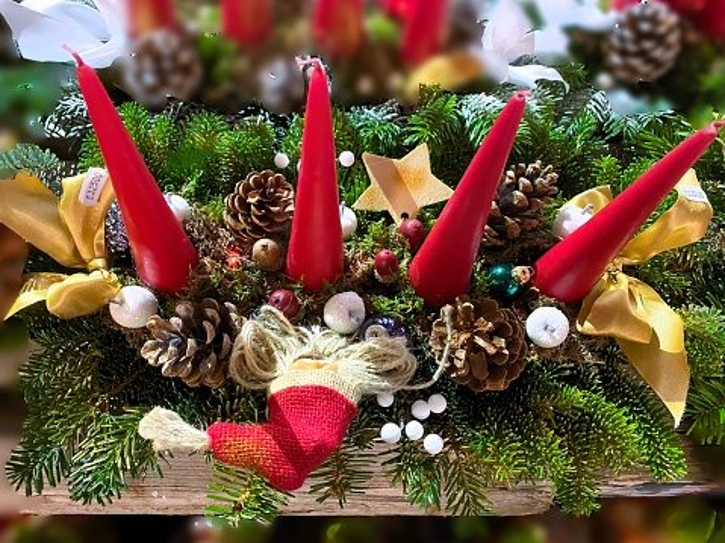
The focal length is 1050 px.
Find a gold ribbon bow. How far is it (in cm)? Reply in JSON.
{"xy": [640, 303], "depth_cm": 84.1}
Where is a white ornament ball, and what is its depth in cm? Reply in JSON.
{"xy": [133, 306], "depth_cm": 79.9}
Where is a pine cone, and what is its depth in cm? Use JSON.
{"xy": [194, 342], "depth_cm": 76.9}
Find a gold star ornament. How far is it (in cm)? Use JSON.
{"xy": [401, 185], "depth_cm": 86.5}
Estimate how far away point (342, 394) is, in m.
0.74
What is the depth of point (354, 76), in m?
0.97
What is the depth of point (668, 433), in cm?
84.1
